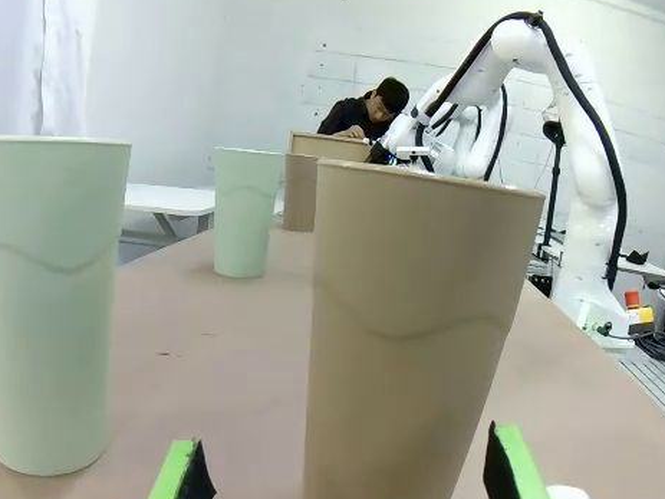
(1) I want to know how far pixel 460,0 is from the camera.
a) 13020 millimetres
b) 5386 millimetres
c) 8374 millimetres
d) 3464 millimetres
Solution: d
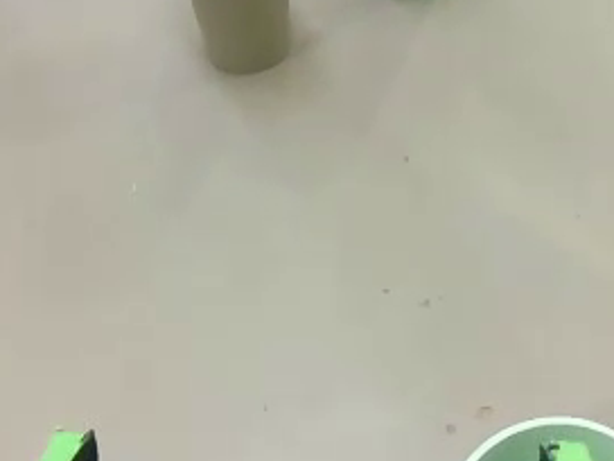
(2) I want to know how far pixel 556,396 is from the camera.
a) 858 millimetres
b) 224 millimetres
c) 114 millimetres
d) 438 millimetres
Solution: d
